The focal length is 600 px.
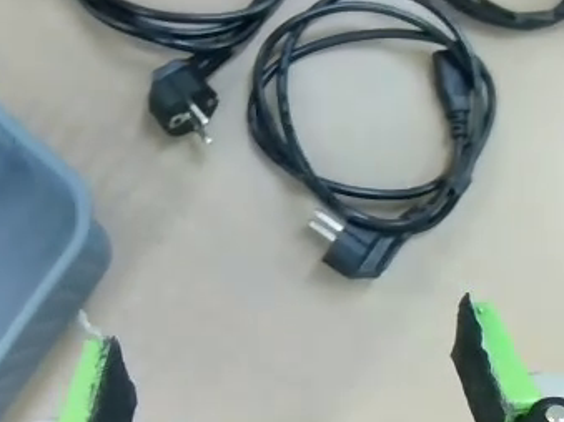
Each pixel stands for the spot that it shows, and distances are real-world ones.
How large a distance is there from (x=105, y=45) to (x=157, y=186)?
0.329 ft

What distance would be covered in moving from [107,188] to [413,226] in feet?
0.605

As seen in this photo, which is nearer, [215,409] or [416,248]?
[215,409]

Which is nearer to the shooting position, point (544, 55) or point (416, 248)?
point (416, 248)

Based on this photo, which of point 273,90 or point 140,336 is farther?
point 273,90

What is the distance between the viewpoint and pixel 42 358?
32.6cm

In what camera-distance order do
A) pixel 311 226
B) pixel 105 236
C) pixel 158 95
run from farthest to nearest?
pixel 311 226 → pixel 158 95 → pixel 105 236

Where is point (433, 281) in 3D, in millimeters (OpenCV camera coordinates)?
(95, 45, 370)

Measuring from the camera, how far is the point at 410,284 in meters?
0.367

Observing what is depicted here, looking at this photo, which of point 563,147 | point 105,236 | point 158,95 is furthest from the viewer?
point 563,147

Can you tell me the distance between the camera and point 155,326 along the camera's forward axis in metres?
0.346

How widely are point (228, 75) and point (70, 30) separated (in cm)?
11.0

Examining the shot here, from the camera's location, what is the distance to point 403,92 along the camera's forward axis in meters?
0.386

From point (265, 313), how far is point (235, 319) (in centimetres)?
1.8

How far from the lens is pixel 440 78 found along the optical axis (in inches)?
14.98

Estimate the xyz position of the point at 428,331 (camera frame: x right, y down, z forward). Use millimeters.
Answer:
(91, 76, 364)

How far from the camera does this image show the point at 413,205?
37.5 centimetres

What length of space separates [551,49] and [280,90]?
21.1 cm

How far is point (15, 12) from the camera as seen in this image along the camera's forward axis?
1.200 ft

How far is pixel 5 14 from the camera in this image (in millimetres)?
365

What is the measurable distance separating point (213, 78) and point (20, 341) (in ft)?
0.682

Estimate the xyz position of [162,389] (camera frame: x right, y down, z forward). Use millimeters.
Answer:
(-71, 105, 341)

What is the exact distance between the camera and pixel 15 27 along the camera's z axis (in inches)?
14.33
